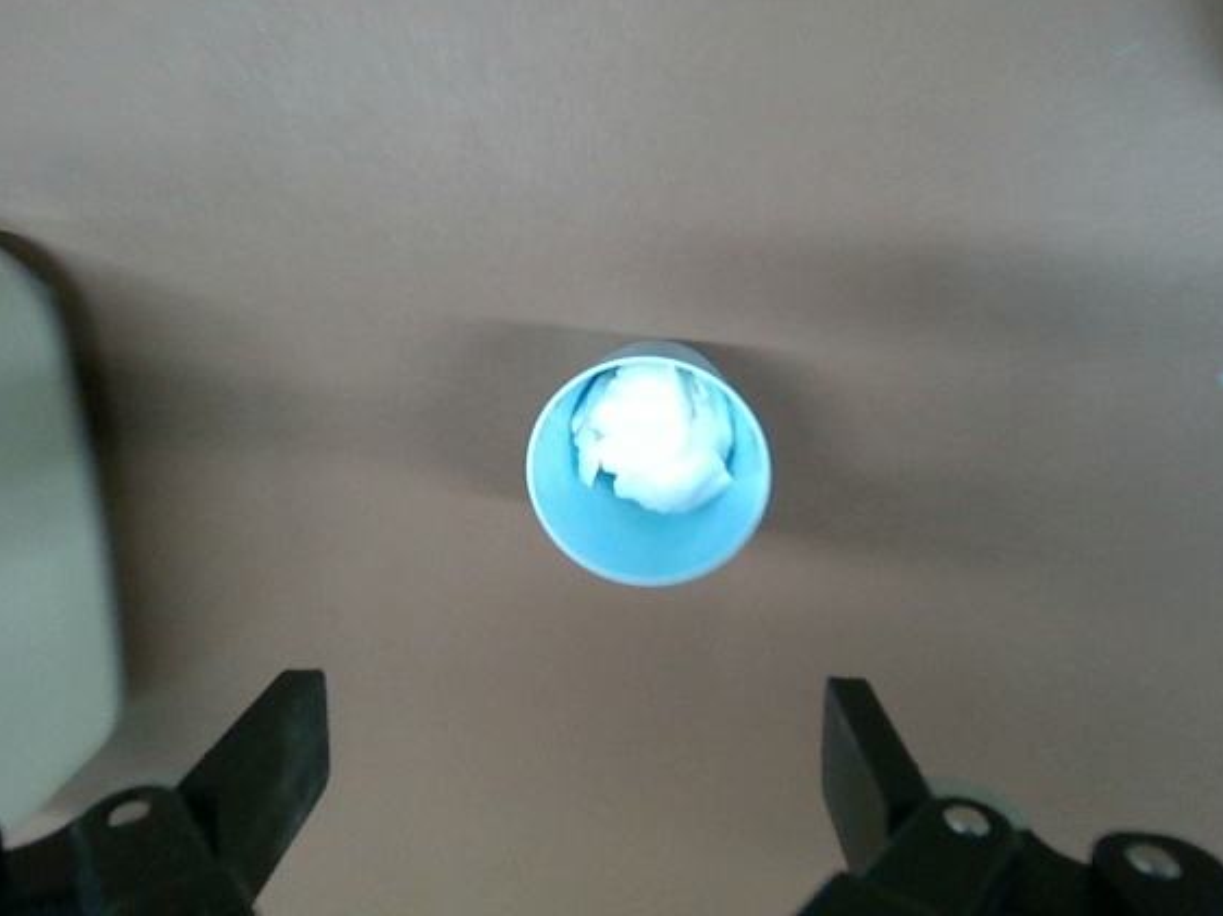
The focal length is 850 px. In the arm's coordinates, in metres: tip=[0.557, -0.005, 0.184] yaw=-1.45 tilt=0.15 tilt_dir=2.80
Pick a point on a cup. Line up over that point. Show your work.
Cup: at (629, 545)
Spot straight below the gripper: (628, 480)
Gap right in the picture ≈ 0.001 m
Gap up in the picture ≈ -0.016 m
Picture right, in the arm's axes = (cos(yaw), sin(yaw)) = (cos(-1.45), sin(-1.45)) = (0.121, -0.993)
Picture up, in the arm's axes = (-sin(yaw), cos(yaw)) = (0.993, 0.121)
Move = gap right × picture right + gap up × picture up = 0.001 × (0.121, -0.993) + (-0.016) × (0.993, 0.121) = (-0.016, -0.003) m
Goal = tip + move = (0.557, -0.005) + (-0.016, -0.003) = (0.541, -0.008) m
Distance to move = √((-0.016)² + (-0.003)²) = 0.016 m
Lined up before the move (within 0.02 m)? 0.016 < 0.02, so yes
